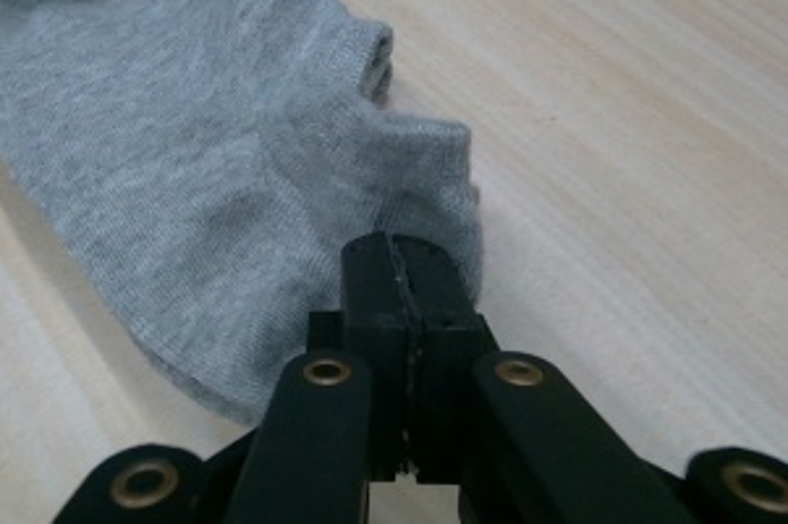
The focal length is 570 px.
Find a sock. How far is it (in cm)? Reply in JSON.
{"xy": [202, 195], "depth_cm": 11.1}
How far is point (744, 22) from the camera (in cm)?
14.3
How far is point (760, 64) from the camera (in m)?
0.138
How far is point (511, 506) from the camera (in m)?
0.065
